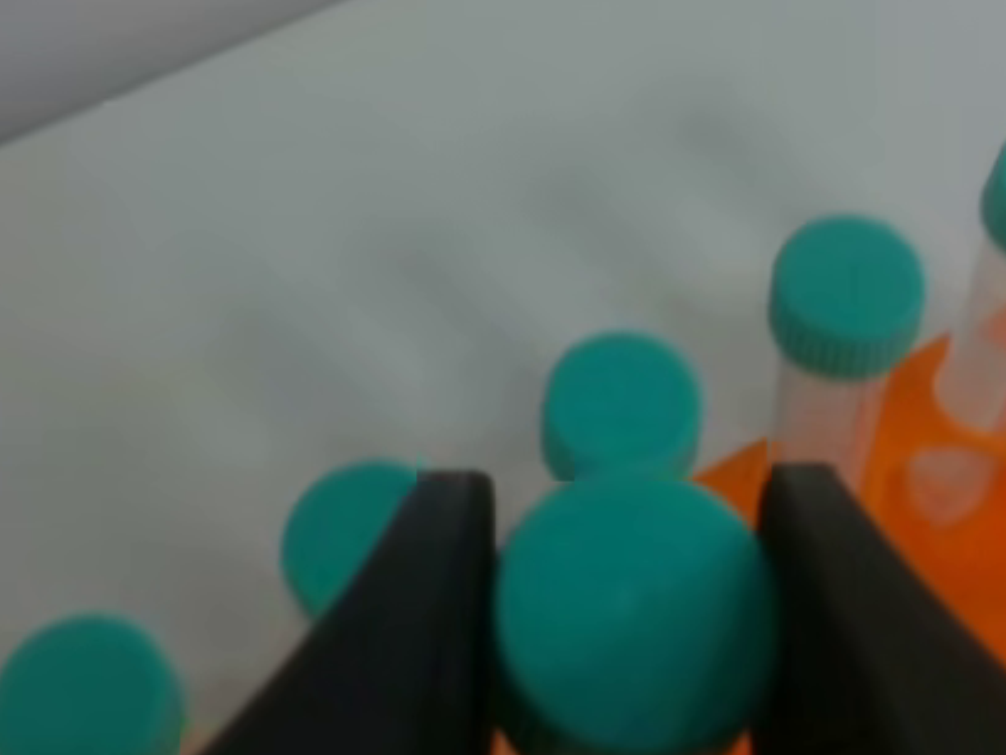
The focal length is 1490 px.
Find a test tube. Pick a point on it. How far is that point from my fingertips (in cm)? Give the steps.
Where the fingertips would meet: at (628, 578), depth ~ 12.4 cm
Test tube: at (846, 304), depth ~ 19.4 cm
Ahead = object depth - fingertip depth = 19.4 - 12.4 = 7.0 cm
Right of the fingertips ~ 3.0 cm
Down from the fingertips ~ -1.8 cm
Straight-line distance = sqrt(ahead**2 + right**2 + down**2) = sqrt(7.0**2 + 3.0**2 + (-1.8)**2) = 7.8 cm
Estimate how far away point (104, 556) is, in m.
0.298
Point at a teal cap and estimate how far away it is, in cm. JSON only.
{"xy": [85, 704], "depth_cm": 16.8}
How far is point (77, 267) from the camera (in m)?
0.337
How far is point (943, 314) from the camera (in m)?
0.326
